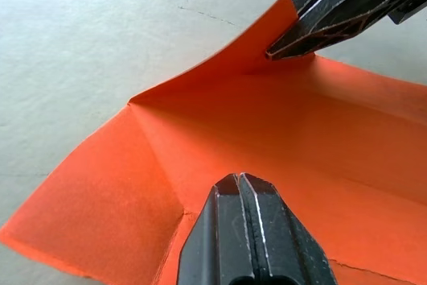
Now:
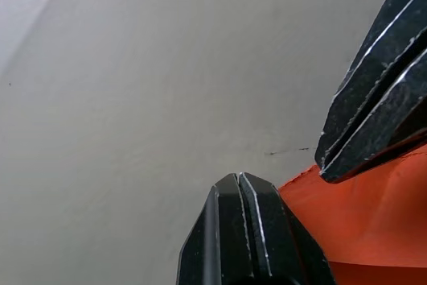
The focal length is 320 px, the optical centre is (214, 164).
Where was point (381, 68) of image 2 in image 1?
on the gripper
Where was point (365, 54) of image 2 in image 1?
on the gripper
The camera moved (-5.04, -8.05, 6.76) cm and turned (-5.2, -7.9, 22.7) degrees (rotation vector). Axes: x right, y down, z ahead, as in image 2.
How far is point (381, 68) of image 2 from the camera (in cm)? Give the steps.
In image 1: it moves with the camera, so can't triangulate
Depth ≈ 6.3 cm
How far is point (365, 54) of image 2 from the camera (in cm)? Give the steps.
In image 1: it moves with the camera, so can't triangulate
Depth ≈ 6.5 cm
